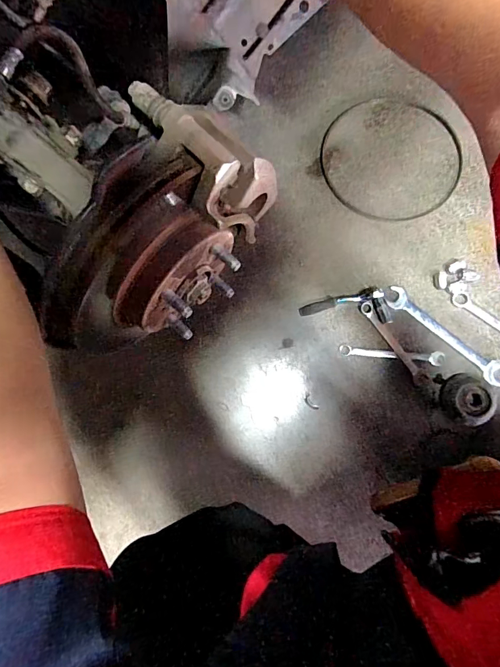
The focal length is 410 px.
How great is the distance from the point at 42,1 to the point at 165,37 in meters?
0.322

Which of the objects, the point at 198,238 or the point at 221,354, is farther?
the point at 221,354

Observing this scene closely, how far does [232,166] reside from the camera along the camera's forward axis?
1.116 feet

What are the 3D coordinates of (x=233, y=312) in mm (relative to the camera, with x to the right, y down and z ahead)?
(-30, -39, 768)

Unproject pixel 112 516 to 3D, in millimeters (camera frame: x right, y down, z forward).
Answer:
(-250, 333, 749)

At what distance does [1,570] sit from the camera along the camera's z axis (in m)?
0.185

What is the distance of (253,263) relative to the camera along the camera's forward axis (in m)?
0.776

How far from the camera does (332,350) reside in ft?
2.459

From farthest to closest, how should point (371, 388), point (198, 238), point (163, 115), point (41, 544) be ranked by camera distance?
1. point (371, 388)
2. point (198, 238)
3. point (163, 115)
4. point (41, 544)

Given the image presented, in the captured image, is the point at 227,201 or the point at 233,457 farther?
the point at 233,457

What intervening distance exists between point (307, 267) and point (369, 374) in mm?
228

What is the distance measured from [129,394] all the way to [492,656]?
2.330ft

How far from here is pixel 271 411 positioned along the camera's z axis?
75.0 centimetres

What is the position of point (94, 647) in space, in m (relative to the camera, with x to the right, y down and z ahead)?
(-0.071, 0.144, 0.189)

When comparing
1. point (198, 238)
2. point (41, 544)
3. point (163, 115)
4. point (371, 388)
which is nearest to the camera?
point (41, 544)

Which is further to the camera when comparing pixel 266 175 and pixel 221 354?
pixel 221 354

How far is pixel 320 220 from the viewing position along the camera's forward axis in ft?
2.582

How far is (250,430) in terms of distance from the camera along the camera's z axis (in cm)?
74.9

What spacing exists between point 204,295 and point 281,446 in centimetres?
40.6

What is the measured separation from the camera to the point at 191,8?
29.21 inches

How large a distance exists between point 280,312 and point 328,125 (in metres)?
0.376

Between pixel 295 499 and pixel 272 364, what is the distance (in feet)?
0.787

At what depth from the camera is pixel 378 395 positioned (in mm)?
723
